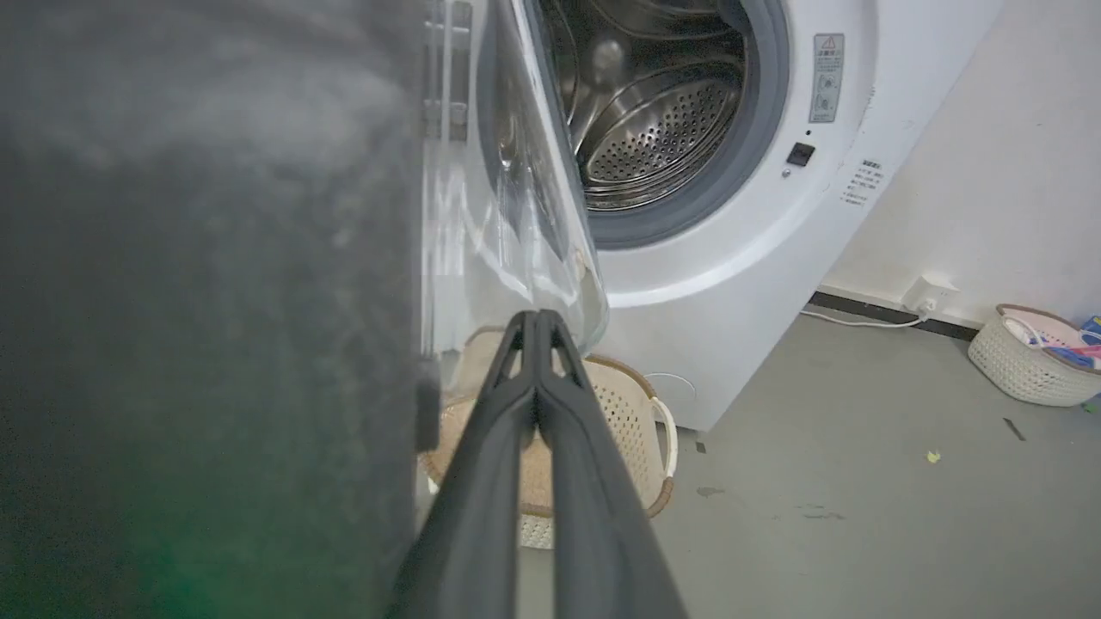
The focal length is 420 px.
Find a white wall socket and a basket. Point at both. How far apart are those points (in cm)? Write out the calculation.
White wall socket: pixel (931, 289), depth ~ 105.1 cm
Basket: pixel (1007, 368), depth ~ 98.8 cm
Difference in the image plane ~ 25.3 cm
Depth difference = 105.1 - 98.8 = 6.3 cm
Distance = sqrt(difference in the image plane**2 + depth difference**2) = sqrt(25.3**2 + 6.3**2) = 26.1 cm
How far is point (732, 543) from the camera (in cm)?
59.8
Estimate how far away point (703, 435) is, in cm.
74.0
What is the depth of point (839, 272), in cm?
108.4
